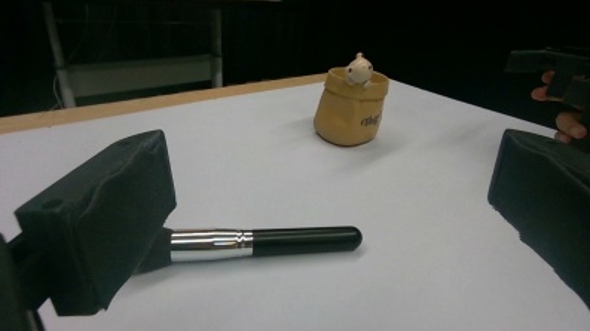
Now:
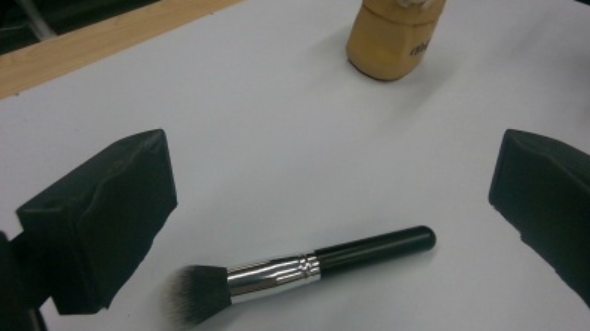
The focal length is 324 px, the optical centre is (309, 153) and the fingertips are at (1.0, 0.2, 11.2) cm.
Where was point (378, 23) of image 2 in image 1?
[334, 98]
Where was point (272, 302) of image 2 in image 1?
[207, 269]
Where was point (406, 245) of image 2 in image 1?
[333, 238]
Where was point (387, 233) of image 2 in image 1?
[318, 227]
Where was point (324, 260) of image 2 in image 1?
[258, 237]
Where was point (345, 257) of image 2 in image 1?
[277, 238]
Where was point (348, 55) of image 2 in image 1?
[315, 129]
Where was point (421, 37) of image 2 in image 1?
[368, 112]
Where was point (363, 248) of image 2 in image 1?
[294, 234]
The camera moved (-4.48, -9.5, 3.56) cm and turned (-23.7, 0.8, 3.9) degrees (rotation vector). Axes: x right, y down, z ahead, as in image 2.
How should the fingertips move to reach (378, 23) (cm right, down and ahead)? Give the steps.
In image 1: (334, 98)
Lens distortion: small
With the camera's turn undone = (334, 98) rotated by (23.7, -0.8, -3.9) degrees = (324, -62)
Parallax in y = -62 − 23 = -85 px
Pixels from centre = -62 − 153 = -215 px
Depth = (focal length × move down − pixels from centre × move ahead) / parallax = (324 × (-9.5) − (-215) × 3.56) / (-85) = (-3078 − (-765.4)) / (-85) = -2312.6 / (-85) = 27.2 cm
Right of the camera = (x − centre x) × depth / focal length = (378 − 309) × 27.2 / 324 = 5.8 cm
Down from the camera = (y − centre y) × depth / focal length = (23 − 153) × 27.2 / 324 = -10.9 cm
Offset = (right, down, depth) − fingertips = (5.8, -10.9, 27.2) − (1.0, 0.2, 11.2) = (4.8, -11.1, 16.0) cm
Between the fingers? no
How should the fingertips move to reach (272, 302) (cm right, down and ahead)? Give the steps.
In image 1: (207, 269)
Lens distortion: small
With the camera's turn undone = (207, 269) rotated by (23.7, -0.8, -3.9) degrees = (212, 137)
Parallax in y = 137 − 302 = -165 px
Pixels from centre = 137 − 153 = -16 px
Depth = (focal length × move down − pixels from centre × move ahead) / parallax = (324 × (-9.5) − (-16) × 3.56) / (-165) = (-3078 − (-56.96)) / (-165) = -3021.04 / (-165) = 18.3 cm
Right of the camera = (x − centre x) × depth / focal length = (272 − 309) × 18.3 / 324 = -2.1 cm
Down from the camera = (y − centre y) × depth / focal length = (302 − 153) × 18.3 / 324 = 8.4 cm
Offset = (right, down, depth) − fingertips = (-2.1, 8.4, 18.3) − (1.0, 0.2, 11.2) = (-3.1, 8.2, 7.1) cm
Between the fingers? no
